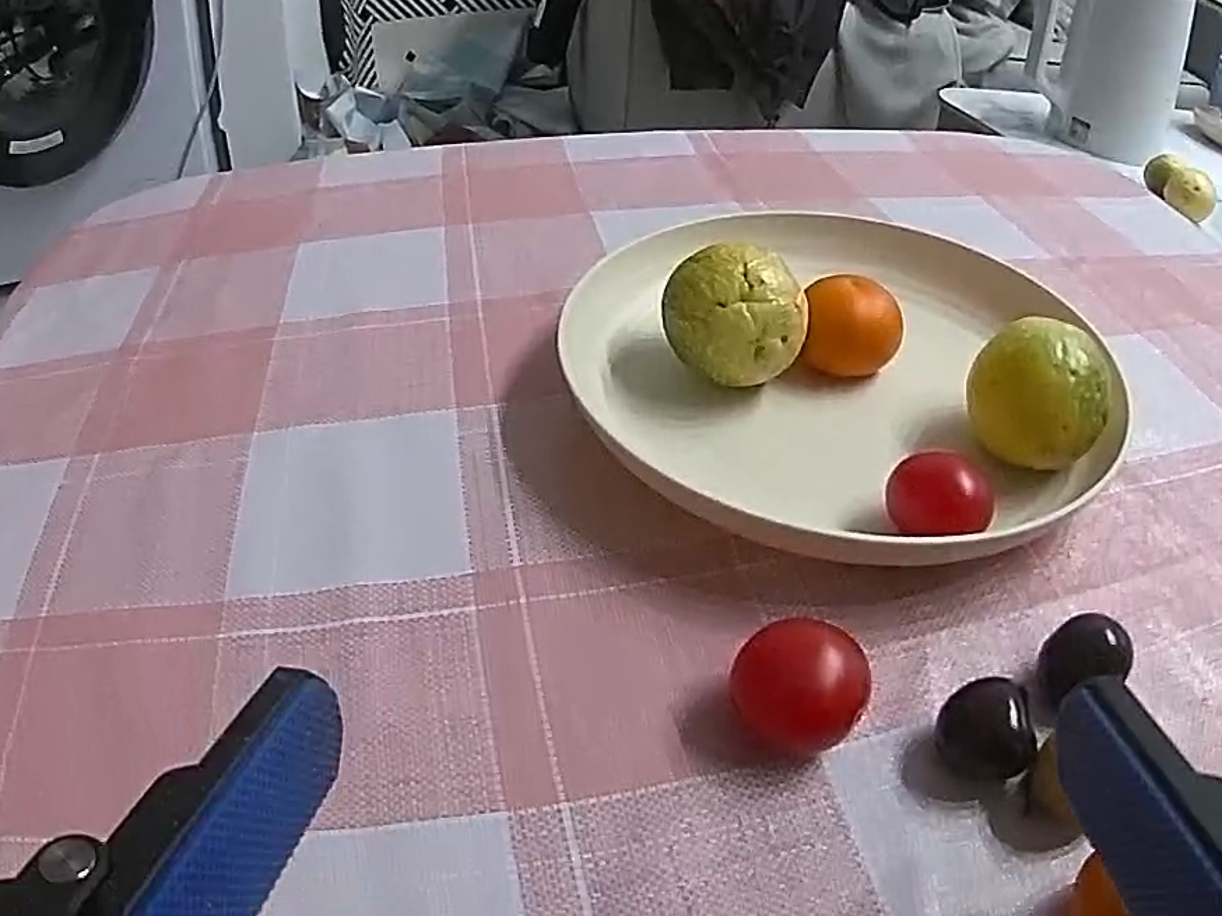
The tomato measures 3cm across.
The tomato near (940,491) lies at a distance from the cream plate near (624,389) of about 11cm.
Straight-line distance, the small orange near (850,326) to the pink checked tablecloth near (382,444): 16cm.
